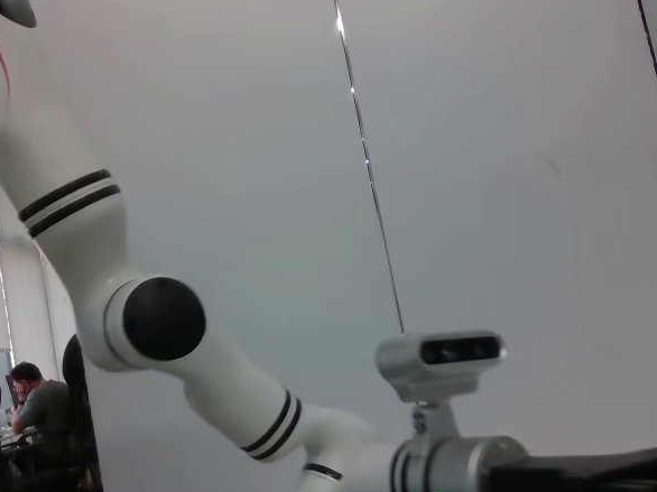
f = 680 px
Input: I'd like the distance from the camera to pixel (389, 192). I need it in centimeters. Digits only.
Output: 83.9
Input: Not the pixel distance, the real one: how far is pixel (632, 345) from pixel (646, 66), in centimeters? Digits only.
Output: 37.2
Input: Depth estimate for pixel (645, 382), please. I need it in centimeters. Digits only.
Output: 85.3
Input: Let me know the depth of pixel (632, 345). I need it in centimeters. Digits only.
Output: 85.9
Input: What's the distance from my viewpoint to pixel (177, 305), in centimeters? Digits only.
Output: 47.7
